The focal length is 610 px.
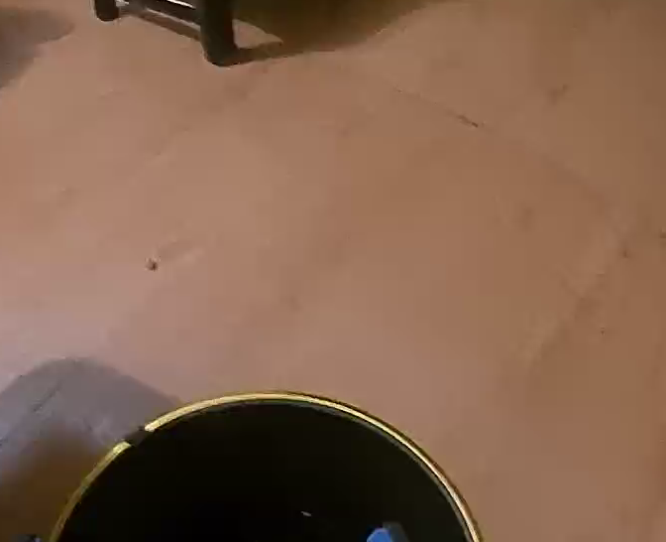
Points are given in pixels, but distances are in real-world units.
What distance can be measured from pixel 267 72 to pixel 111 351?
0.543 metres

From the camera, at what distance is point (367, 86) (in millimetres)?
925

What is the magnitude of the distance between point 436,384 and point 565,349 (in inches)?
6.17

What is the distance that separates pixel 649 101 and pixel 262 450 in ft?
3.007

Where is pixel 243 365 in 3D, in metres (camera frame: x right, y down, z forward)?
(-0.094, 0.099, 0.630)

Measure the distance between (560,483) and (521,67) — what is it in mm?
695

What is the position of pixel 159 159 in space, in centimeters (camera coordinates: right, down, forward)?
(-24.2, -16.5, 84.2)

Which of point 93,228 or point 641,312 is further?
point 93,228

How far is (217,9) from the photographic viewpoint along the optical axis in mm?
928

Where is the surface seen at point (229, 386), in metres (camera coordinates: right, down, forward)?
(-0.107, 0.119, 0.615)

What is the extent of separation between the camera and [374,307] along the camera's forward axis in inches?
26.40

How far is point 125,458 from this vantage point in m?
0.311

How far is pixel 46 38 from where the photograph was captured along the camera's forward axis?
3.734 feet

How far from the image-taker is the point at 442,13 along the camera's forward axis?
3.533 ft

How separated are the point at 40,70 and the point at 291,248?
707mm

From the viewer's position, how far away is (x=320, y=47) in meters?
1.003

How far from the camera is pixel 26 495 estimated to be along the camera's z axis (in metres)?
0.539

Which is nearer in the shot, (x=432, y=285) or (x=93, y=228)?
(x=432, y=285)

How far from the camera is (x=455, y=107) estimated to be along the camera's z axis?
890 millimetres

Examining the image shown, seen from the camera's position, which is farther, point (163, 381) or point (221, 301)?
point (221, 301)

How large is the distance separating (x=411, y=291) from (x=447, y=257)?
6.8 cm

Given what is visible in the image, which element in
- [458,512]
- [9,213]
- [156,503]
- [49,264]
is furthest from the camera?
[9,213]

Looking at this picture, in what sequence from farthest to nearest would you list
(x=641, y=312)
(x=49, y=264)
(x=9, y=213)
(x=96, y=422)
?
1. (x=9, y=213)
2. (x=49, y=264)
3. (x=641, y=312)
4. (x=96, y=422)
